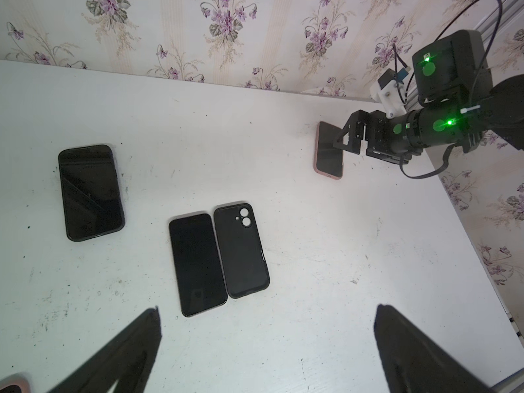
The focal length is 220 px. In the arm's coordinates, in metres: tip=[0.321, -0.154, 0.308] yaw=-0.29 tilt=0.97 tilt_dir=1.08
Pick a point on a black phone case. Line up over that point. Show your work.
Black phone case: pixel (246, 276)
Spot straight below the gripper: (214, 317)
Error right in the image ≈ 0.048 m
Error up in the image ≈ 0.059 m
Image right, in the arm's axes = (cos(yaw), sin(yaw)) = (cos(-0.29), sin(-0.29)) = (0.958, -0.286)
Image up, in the arm's axes = (-sin(yaw), cos(yaw)) = (0.286, 0.958)
Move = error right × image right + error up × image up = 0.048 × (0.958, -0.286) + 0.059 × (0.286, 0.958) = (0.063, 0.043) m
Target = tip + move = (0.321, -0.154) + (0.063, 0.043) = (0.384, -0.111) m
Length of the move = √(0.063² + 0.043²) = 0.076 m
Lined up before moving (within 0.02 m)? 0.076 ≥ 0.02, so no
